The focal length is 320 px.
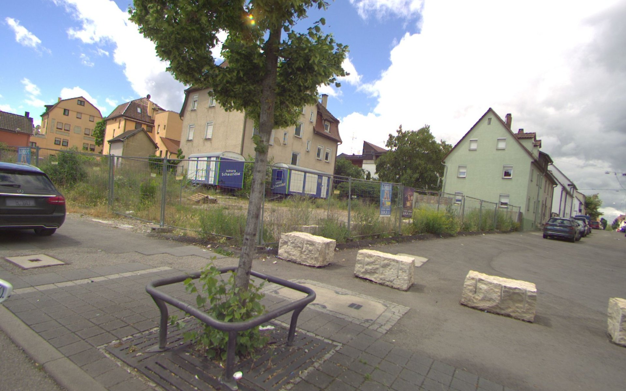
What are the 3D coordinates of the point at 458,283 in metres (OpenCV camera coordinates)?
(2.94, 1.57, 6.58)

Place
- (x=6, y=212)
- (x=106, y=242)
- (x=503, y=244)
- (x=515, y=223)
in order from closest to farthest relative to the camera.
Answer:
1. (x=6, y=212)
2. (x=106, y=242)
3. (x=503, y=244)
4. (x=515, y=223)

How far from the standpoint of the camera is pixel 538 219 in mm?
32761

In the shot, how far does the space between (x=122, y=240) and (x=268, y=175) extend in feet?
20.2

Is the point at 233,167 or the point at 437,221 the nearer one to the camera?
the point at 437,221

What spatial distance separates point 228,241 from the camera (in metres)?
7.88

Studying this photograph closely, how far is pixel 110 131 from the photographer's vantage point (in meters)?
61.0

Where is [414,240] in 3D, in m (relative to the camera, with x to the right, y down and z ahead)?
(3.75, 1.31, 12.08)

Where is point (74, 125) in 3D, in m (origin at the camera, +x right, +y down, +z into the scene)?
(-51.19, -16.09, 68.68)

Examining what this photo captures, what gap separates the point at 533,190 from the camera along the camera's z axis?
29.5 m

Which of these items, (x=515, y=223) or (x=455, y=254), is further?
(x=515, y=223)

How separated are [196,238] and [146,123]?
6067 centimetres

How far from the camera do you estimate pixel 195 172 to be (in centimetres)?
2565

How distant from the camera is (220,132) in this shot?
29.1 metres

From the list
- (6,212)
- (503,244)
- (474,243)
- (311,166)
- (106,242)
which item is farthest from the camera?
(311,166)

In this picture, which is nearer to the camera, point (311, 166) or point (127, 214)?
point (127, 214)

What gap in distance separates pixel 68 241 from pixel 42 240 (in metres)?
0.42

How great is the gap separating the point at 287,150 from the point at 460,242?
67.8ft

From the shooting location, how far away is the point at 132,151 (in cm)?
3464

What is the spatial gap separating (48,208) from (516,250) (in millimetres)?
15746

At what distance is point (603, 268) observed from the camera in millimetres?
12064

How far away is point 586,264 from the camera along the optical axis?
1279cm

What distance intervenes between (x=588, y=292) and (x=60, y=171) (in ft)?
64.3
